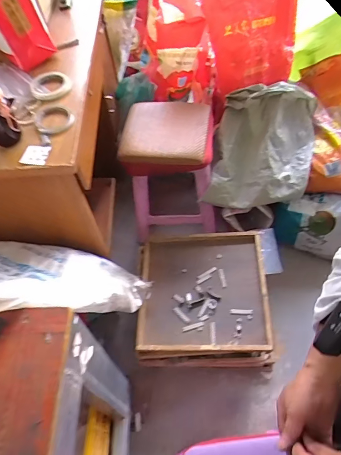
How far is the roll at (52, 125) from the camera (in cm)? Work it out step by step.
Edge pixels: (34, 119), (75, 119)
True size: about 9.8 cm
Size in pixels = 75 - 34 = 41 px
Focal length: about 360 px
Distance from the camera = focal length * true size / size in pixels = 360 * 9.8 / 41 = 86.0 cm
